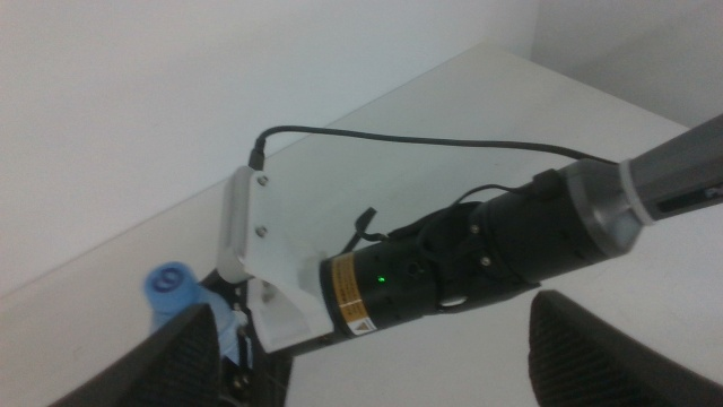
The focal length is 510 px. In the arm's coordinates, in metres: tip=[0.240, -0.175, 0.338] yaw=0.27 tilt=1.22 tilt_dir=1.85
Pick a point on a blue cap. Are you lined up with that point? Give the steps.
Blue cap: at (172, 288)
Going straight down, the gripper lands: below the picture
Offset right in the picture: about -0.131 m
Offset up in the picture: about 0.142 m
Picture right, in the arm's axes = (cos(yaw), sin(yaw)) = (cos(0.27), sin(0.27)) = (0.964, 0.267)
Picture up, in the arm's axes = (-sin(yaw), cos(yaw)) = (-0.267, 0.964)
Move = offset right * picture right + offset up * picture up = -0.131 * (0.964, 0.267) + 0.142 * (-0.267, 0.964) = (-0.164, 0.102) m
Goal = tip + move = (0.240, -0.175) + (-0.164, 0.102) = (0.076, -0.073) m
Distance to move = sqrt((-0.164)^2 + 0.102^2) = 0.193 m
Lined up (within 0.02 m)? 0.193 >= 0.02, so no
